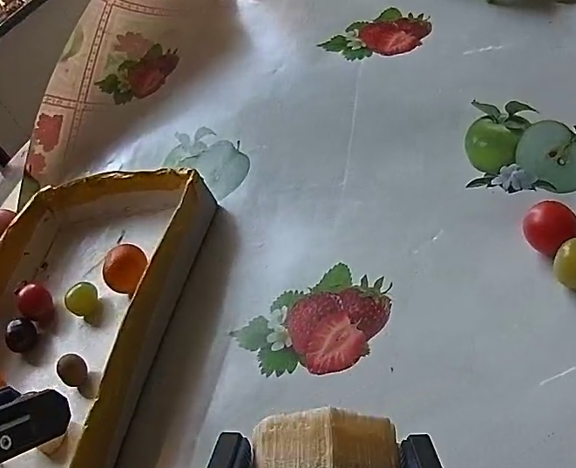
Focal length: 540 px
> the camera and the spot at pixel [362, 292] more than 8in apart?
yes
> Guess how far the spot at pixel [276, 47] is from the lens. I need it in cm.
roughly 47.4cm
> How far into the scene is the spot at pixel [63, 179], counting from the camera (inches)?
roughly 20.6in
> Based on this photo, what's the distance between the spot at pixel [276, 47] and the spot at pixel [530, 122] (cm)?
roughly 24.2cm
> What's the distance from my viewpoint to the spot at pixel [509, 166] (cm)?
roughly 32.0cm
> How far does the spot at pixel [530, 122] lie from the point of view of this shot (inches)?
roughly 13.1in
